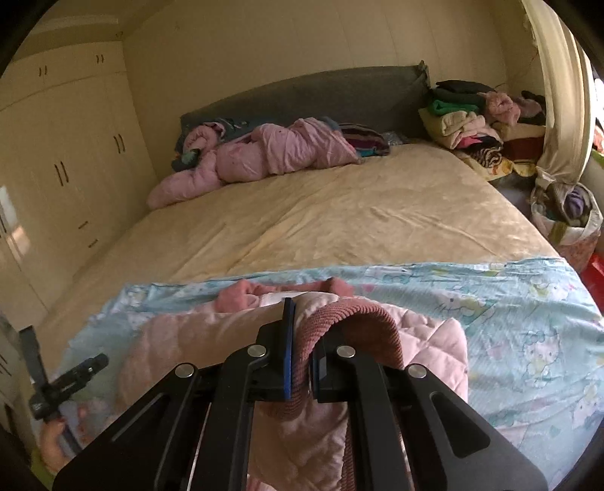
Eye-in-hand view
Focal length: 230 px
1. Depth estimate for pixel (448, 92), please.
The camera is 0.96 m from pixel (448, 92).
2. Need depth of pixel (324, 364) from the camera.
The depth is 0.07 m.
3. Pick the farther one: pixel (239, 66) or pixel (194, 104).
I'd go with pixel (194, 104).
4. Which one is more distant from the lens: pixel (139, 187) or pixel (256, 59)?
I'd go with pixel (139, 187).
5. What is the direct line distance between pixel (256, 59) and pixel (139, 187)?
It comes to 1.80 m.
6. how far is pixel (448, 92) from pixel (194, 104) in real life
That's roughly 2.14 m.
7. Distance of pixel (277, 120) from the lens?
Approximately 1.59 m.
